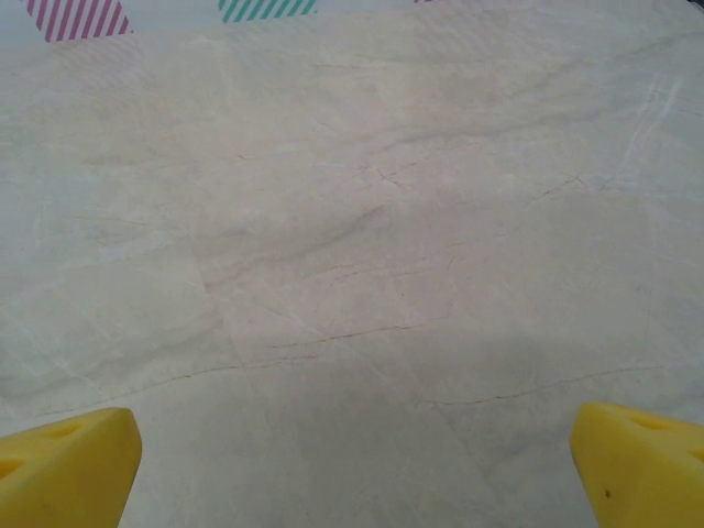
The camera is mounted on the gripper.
closer to camera (pixel (x=314, y=259) vs pixel (x=486, y=419)):
pixel (x=486, y=419)
which nearer pixel (x=633, y=184) or pixel (x=439, y=304):
pixel (x=439, y=304)
pixel (x=297, y=322) to pixel (x=439, y=304) dist (mm):
61
which nearer pixel (x=693, y=385) or pixel (x=165, y=21):
pixel (x=693, y=385)
lens-to-pixel (x=297, y=322) distance (mm):
184
dist pixel (x=165, y=21) to pixel (x=314, y=259) (mm):
331
